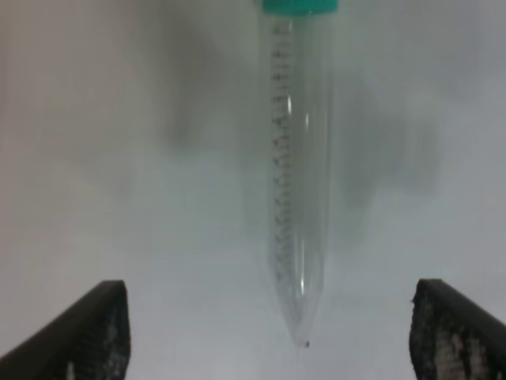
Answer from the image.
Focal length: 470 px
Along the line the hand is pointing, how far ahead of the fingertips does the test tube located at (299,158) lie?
4.9 cm

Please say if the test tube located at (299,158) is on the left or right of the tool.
right

